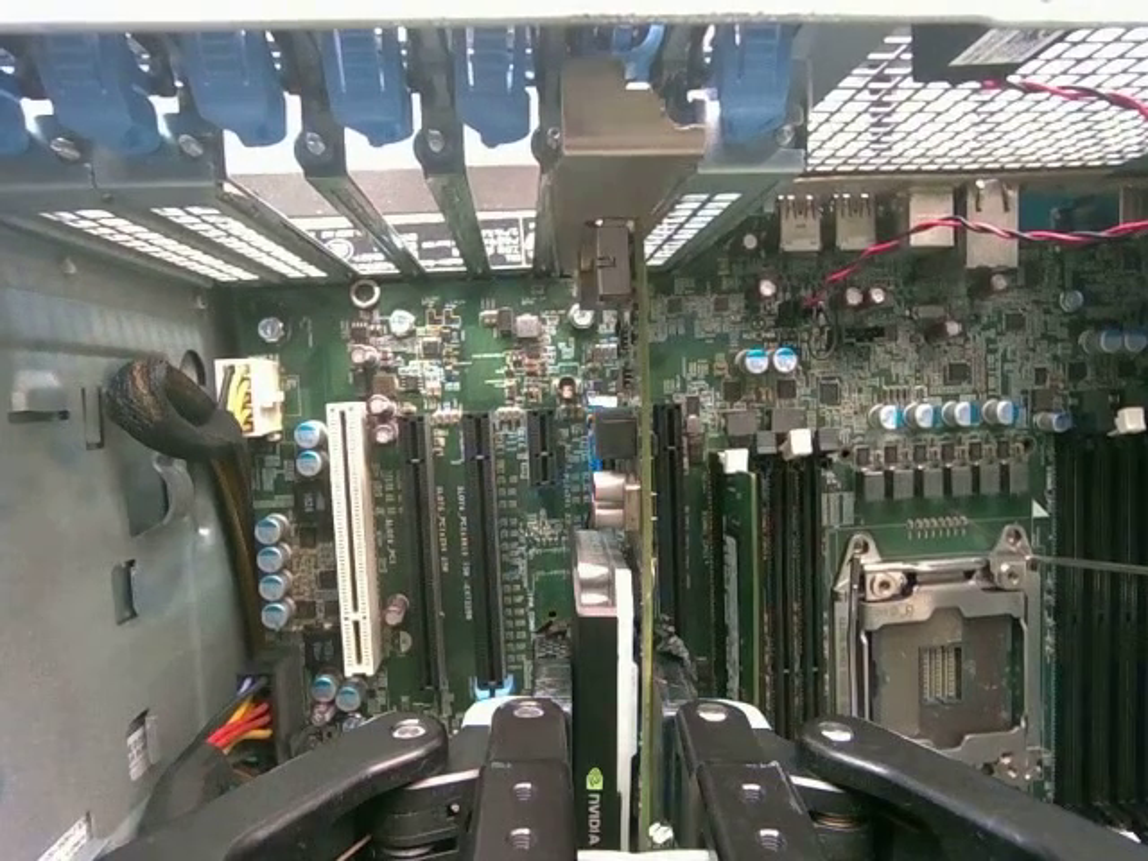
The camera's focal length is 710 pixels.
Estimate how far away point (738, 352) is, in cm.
23.7
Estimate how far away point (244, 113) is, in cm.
11.0
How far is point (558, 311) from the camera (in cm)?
23.3
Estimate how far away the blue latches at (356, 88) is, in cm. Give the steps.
Real span ≈ 1.2 cm
Edge pixels: (328, 94), (404, 79)
Apparent span = √((404 − 328)² + (94 − 79)²) = 77 px
Depth = focal length × real span ÷ apparent span = 710 × 1.2 ÷ 77 = 11.1 cm
